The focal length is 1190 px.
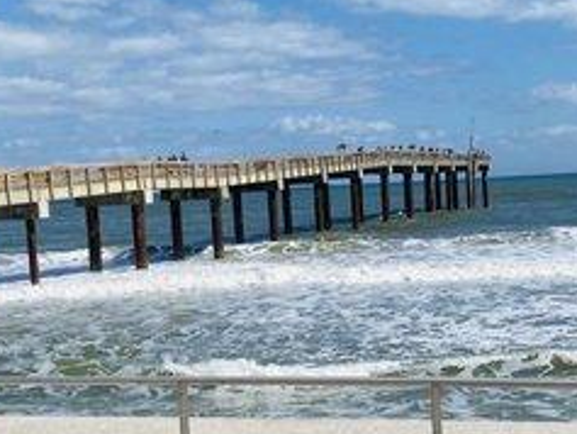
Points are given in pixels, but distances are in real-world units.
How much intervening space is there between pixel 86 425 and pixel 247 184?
1537 inches

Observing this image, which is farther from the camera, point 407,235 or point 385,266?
point 407,235

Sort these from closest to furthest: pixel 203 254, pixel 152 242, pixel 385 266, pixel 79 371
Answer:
pixel 79 371 < pixel 385 266 < pixel 203 254 < pixel 152 242

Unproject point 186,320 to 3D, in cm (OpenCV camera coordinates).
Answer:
(-194, 199, 2318)

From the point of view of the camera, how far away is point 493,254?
3745cm

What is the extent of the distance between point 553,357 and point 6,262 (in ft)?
125

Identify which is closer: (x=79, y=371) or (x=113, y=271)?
(x=79, y=371)

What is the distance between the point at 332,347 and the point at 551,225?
41202 mm

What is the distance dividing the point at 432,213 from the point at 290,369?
54855 mm

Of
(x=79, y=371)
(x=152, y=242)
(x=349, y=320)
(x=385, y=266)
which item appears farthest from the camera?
(x=152, y=242)

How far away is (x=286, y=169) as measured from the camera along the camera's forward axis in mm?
48066

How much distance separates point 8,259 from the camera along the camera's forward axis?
2045 inches

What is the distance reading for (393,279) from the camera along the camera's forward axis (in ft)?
98.9

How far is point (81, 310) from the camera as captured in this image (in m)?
26.2

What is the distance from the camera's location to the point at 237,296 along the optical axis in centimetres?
2774

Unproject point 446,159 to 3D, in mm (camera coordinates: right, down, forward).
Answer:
(9244, -3360, 69272)

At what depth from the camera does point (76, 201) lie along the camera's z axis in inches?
1422

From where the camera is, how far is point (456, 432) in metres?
5.21

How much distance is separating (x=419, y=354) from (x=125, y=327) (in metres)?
7.39

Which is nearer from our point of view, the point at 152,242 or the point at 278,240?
the point at 278,240

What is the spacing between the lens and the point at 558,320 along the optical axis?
19710 mm

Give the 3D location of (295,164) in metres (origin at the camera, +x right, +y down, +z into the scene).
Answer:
(0.32, -2.14, 49.16)

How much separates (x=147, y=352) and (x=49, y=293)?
12.6 meters
